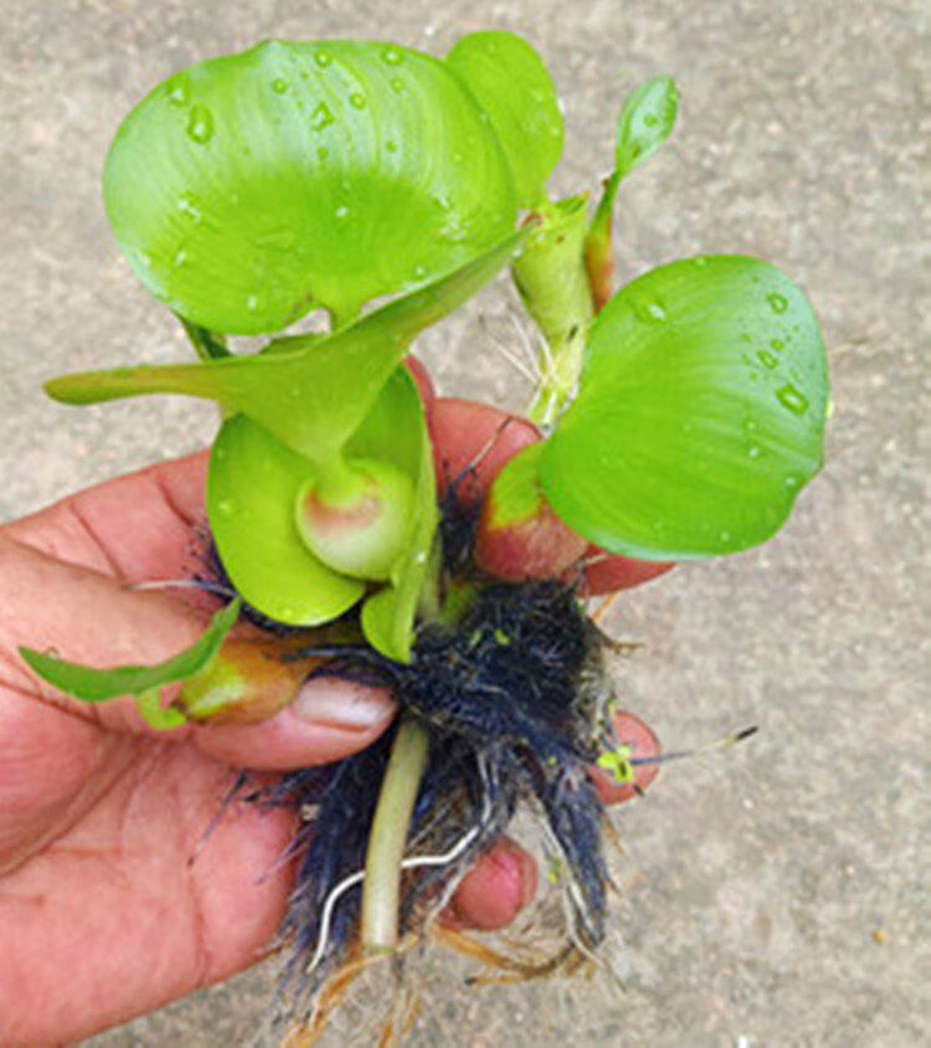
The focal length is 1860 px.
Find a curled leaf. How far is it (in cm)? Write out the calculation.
Position in the image: (135, 674)
Edges: (46, 682), (215, 655)
Span in pixels = sqrt((215 - 46)**2 + (682 - 655)**2) = 171 px
True span ~ 2.9 cm
Depth = focal length * true span / span in pixels = 1860 * 2.9 / 171 = 31.5 cm
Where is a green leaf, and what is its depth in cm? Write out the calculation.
Position in the image: (303, 371)
Edges: (53, 397), (523, 237)
Span in pixels = sqrt((523 - 53)**2 + (397 - 237)**2) = 496 px
True span ~ 8.4 cm
Depth = focal length * true span / span in pixels = 1860 * 8.4 / 496 = 31.5 cm
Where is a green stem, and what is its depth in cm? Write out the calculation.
Position in the image: (391, 836)
Edges: (374, 953), (411, 719)
Span in pixels = sqrt((411 - 374)**2 + (953 - 719)**2) = 237 px
True span ~ 5.1 cm
Depth = focal length * true span / span in pixels = 1860 * 5.1 / 237 = 40.0 cm
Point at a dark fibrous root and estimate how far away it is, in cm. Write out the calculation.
Position in the image: (469, 784)
Edges: (305, 1042), (539, 585)
Span in pixels = sqrt((539 - 305)**2 + (1042 - 585)**2) = 513 px
True span ~ 11.8 cm
Depth = focal length * true span / span in pixels = 1860 * 11.8 / 513 = 42.8 cm
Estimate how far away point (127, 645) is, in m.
0.382
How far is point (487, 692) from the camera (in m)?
0.416
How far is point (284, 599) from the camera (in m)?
0.386
